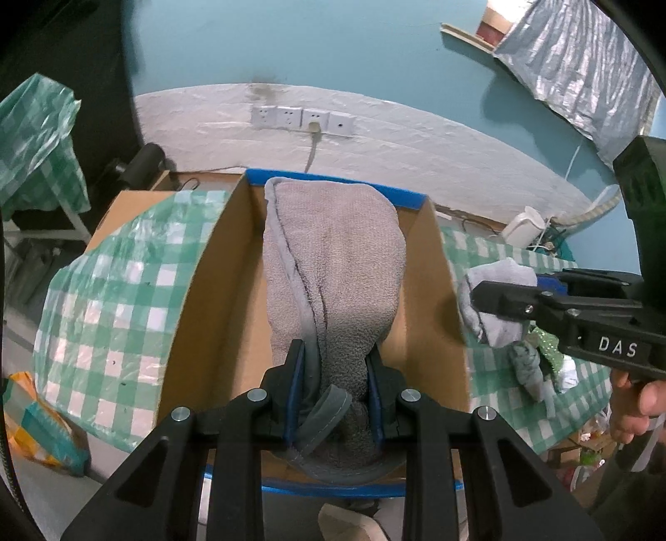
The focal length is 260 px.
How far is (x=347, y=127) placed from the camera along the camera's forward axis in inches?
28.80

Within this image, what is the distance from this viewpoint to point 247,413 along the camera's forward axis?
68 millimetres

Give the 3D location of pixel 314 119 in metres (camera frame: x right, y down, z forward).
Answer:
(-0.054, -0.522, 0.709)

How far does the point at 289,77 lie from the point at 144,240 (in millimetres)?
631

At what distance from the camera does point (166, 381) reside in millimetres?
143

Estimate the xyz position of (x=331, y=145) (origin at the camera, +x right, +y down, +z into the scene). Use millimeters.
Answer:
(2, -465, 796)

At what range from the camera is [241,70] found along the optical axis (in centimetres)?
54.6

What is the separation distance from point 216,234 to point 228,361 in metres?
0.139

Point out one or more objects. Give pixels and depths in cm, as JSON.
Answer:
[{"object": "open cardboard box", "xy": [217, 266], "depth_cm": 23.6}, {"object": "cloth", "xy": [501, 331], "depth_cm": 12.3}, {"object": "grey towel", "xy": [333, 266], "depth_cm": 12.9}]

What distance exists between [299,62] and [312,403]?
0.821 meters

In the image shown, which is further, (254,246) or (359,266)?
(254,246)

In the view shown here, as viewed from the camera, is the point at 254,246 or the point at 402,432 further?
the point at 254,246

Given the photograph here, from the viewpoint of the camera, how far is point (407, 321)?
310mm

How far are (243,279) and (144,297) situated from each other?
150 mm

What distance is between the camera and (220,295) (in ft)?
0.825

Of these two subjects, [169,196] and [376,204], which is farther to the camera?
[169,196]

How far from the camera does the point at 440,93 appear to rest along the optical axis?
22.83 inches

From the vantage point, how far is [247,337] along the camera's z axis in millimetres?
277
